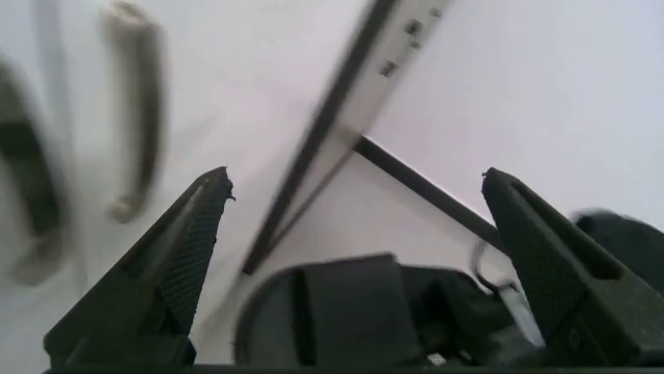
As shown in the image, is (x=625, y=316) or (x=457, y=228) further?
(x=457, y=228)

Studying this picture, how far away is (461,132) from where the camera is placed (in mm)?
1290

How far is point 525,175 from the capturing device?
1277 mm

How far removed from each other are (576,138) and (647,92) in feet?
0.716

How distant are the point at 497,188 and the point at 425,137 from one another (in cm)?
128.8

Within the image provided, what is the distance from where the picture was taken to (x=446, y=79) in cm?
119.5

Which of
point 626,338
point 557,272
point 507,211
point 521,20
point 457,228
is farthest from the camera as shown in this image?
point 457,228

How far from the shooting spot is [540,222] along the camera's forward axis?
98mm

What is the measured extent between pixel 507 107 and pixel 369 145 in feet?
1.761

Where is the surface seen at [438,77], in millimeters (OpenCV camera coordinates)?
(384, -403, 1199)

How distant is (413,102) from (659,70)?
0.723 m

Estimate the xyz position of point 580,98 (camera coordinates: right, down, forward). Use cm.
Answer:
(82.0, -30.3, 109.4)

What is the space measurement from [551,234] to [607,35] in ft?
4.127

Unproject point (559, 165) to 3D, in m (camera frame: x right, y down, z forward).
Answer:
(0.846, -0.092, 1.235)

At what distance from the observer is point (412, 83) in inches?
48.96

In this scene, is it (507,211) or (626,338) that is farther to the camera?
(507,211)

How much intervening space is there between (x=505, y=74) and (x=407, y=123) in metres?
0.377

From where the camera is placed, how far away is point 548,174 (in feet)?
4.148

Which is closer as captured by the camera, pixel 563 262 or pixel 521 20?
pixel 563 262

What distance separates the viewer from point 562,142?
46.77 inches

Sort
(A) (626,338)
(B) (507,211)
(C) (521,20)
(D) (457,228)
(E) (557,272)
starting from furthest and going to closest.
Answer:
(D) (457,228), (C) (521,20), (B) (507,211), (E) (557,272), (A) (626,338)

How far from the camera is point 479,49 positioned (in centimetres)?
110.6

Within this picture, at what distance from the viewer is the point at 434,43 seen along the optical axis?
114.0cm
